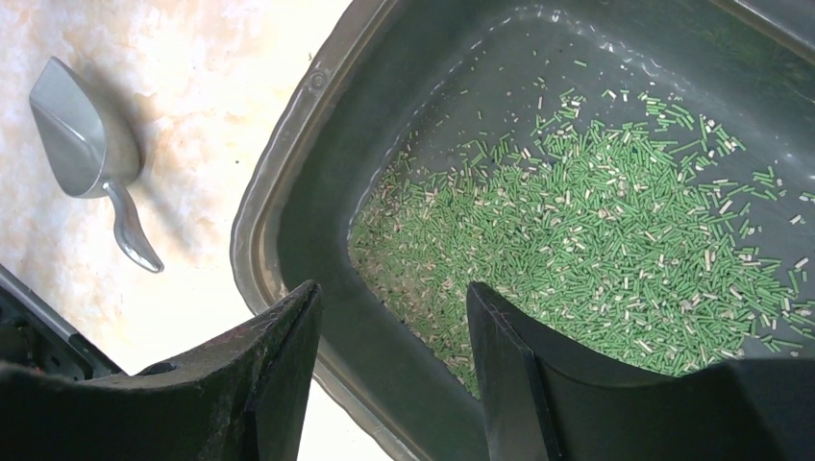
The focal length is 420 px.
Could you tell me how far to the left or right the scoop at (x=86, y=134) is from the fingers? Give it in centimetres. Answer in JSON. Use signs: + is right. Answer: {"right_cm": -29.2}
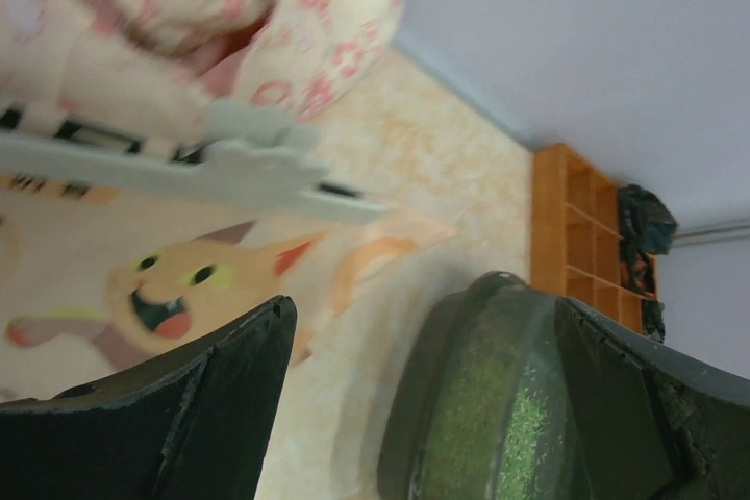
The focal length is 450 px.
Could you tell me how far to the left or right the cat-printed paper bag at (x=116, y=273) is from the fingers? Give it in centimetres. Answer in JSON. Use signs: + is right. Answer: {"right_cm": -12.4}
